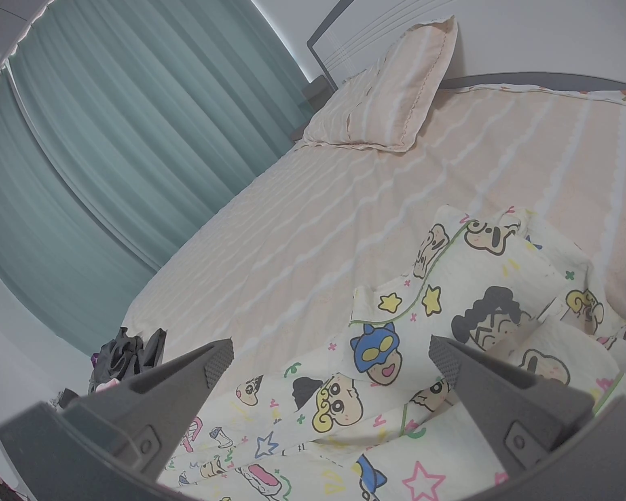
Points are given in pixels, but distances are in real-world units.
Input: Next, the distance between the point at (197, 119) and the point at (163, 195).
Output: 553 mm
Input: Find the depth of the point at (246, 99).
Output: 1176 mm
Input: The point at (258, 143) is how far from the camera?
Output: 1324 mm
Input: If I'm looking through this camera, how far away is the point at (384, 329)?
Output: 166 mm
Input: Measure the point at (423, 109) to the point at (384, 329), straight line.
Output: 474 mm
